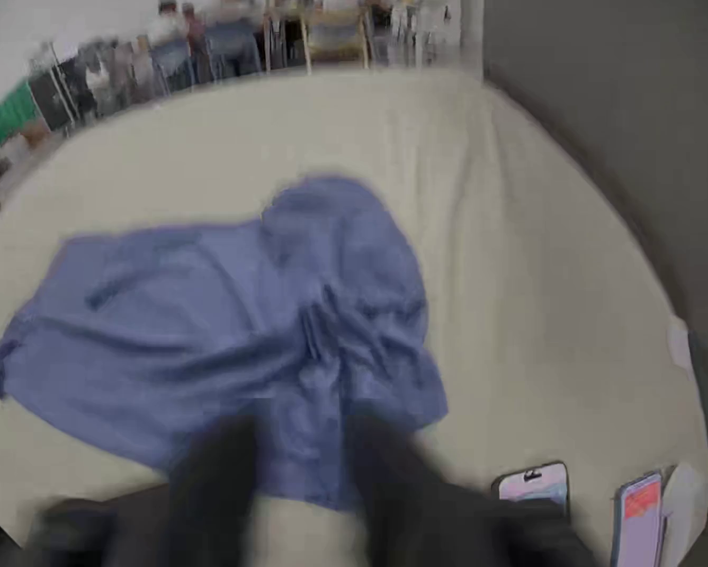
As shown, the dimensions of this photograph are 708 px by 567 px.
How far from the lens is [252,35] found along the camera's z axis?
2.081 m

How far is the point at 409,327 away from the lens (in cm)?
30.8

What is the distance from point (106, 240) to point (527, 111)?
1075 mm

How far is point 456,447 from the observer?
23.6 centimetres

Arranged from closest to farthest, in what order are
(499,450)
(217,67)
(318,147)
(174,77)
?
(499,450)
(318,147)
(217,67)
(174,77)

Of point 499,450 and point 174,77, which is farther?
point 174,77

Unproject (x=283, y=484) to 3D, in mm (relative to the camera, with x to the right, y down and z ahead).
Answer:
(-53, 170, 213)

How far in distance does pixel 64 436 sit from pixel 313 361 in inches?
12.62

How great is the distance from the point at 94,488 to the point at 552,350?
512 millimetres

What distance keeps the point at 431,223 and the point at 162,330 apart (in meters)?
0.371

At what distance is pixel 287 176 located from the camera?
1.606ft

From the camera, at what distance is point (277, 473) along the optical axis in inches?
8.61

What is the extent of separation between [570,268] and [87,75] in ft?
13.827

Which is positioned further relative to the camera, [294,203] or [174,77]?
[174,77]

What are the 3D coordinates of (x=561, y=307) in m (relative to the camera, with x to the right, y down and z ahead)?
(0.259, 0.029, 0.321)

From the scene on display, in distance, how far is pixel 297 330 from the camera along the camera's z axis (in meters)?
0.295

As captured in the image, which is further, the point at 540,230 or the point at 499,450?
the point at 540,230

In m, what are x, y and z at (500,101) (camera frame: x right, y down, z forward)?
(0.461, -0.531, 0.739)

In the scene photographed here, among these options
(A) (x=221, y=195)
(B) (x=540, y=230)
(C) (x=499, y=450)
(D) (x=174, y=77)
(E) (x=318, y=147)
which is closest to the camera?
(C) (x=499, y=450)

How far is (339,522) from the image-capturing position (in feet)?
0.647

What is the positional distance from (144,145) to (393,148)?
2.320 ft

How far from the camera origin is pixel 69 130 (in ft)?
10.039

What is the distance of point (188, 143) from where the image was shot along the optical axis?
24.85 inches
